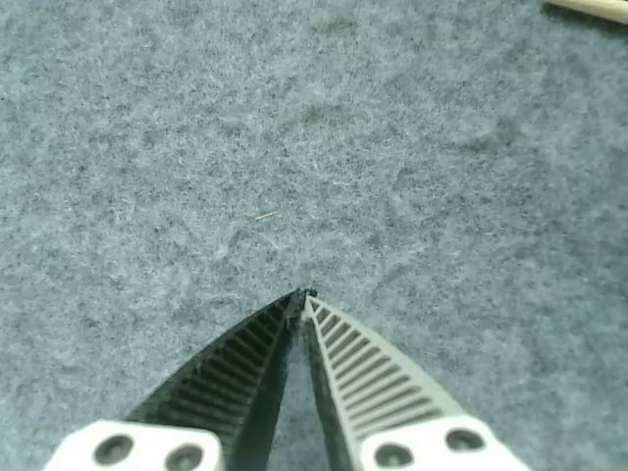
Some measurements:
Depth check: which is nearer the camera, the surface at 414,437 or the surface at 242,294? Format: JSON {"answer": "surface at 414,437"}
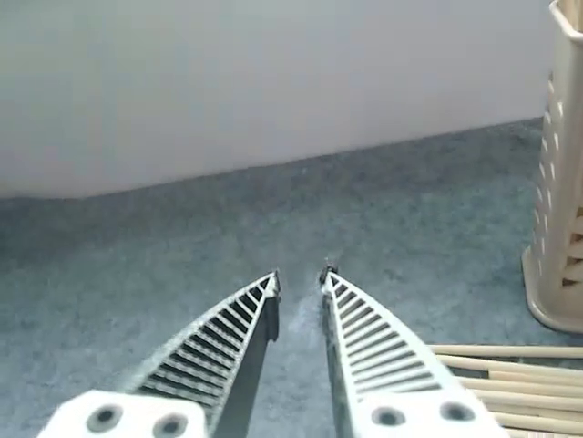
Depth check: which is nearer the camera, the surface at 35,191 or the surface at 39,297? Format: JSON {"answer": "surface at 39,297"}
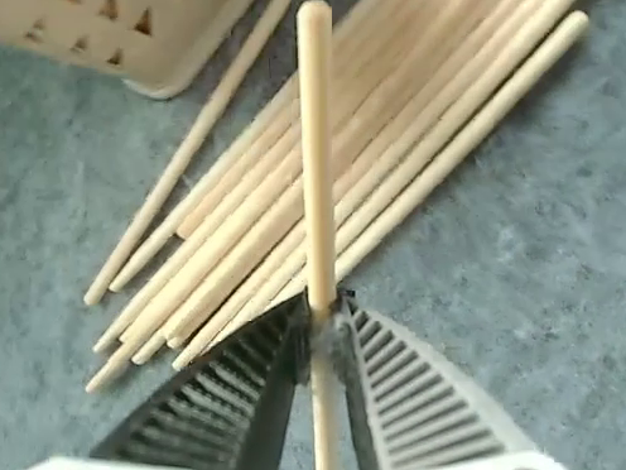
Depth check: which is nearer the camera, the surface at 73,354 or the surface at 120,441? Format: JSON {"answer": "surface at 120,441"}
